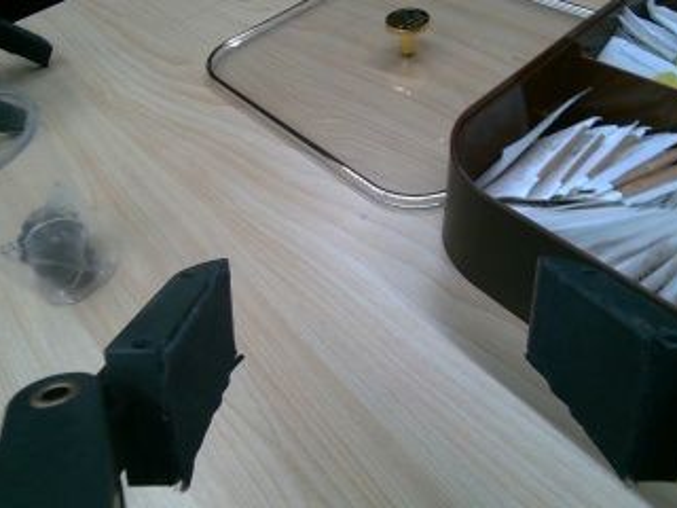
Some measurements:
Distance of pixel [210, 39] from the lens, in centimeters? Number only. 40.3
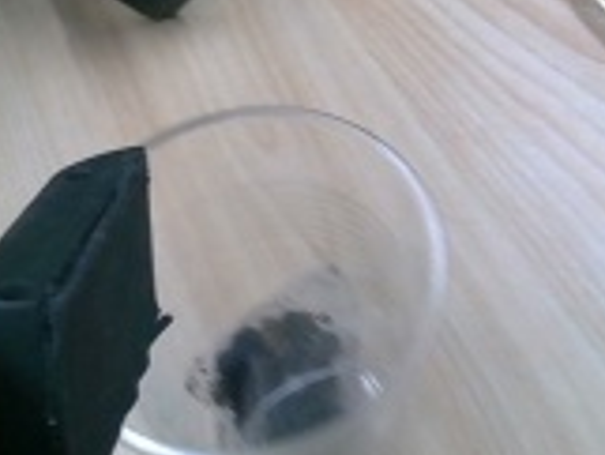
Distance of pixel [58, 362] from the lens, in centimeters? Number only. 7.2
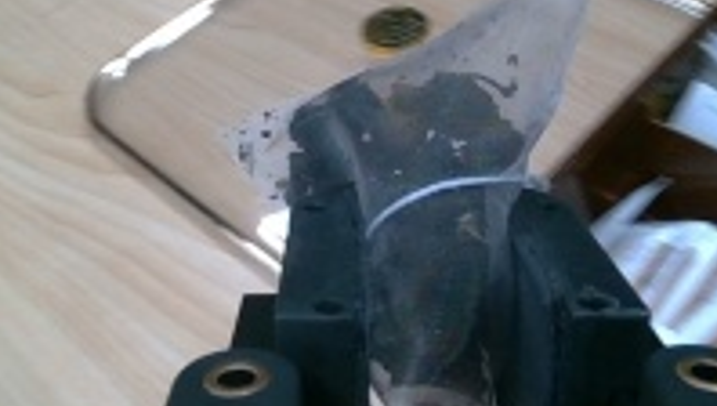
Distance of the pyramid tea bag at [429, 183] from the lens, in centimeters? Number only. 10.1
